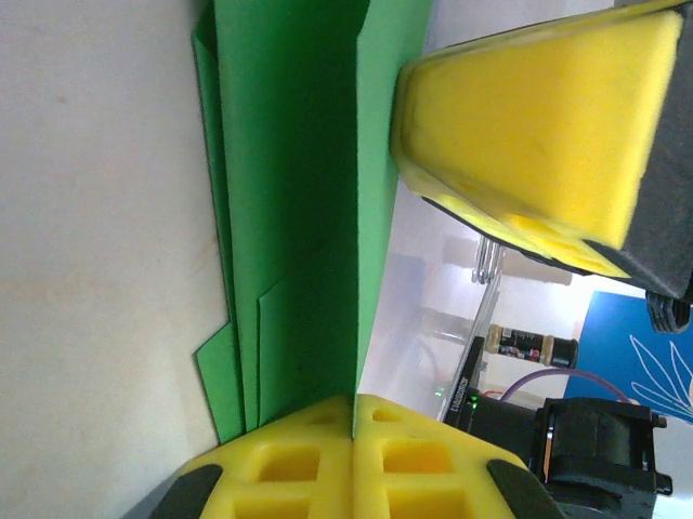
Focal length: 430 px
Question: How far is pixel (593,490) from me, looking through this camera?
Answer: The camera is 301 mm from pixel (593,490).

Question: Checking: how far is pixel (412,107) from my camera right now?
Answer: 67 mm or so.

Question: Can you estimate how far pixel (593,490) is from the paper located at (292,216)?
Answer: Looks like 344 mm.

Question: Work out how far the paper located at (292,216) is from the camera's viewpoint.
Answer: Maybe 67 mm.

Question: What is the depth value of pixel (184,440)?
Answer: Estimated at 64 mm.

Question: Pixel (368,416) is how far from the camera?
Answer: I'd say 79 mm.

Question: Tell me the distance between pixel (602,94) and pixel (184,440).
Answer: Around 80 mm, point to point.

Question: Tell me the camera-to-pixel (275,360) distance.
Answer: 76 mm or so.

